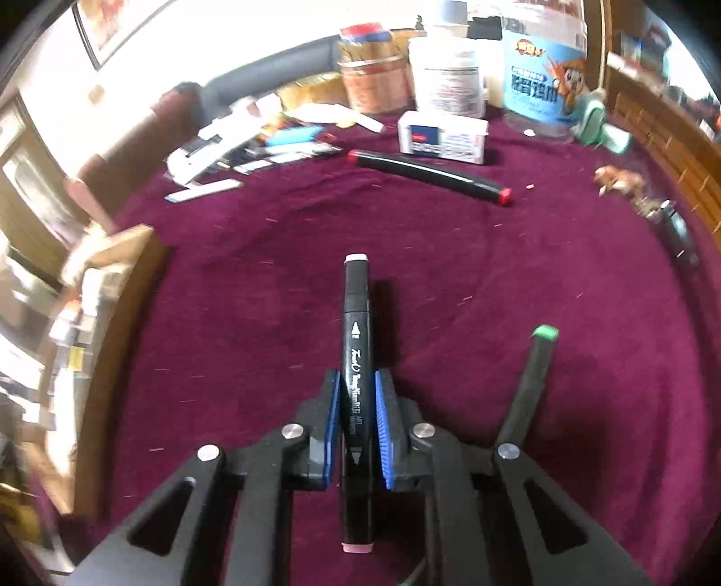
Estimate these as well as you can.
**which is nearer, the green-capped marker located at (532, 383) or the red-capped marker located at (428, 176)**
The green-capped marker.

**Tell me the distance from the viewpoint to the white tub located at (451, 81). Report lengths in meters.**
0.214 m.

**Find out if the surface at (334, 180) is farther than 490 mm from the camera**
Nope.

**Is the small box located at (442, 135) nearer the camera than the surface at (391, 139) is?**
Yep.

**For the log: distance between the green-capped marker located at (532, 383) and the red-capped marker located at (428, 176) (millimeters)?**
173 mm.

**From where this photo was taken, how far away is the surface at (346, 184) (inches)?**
9.0 in.

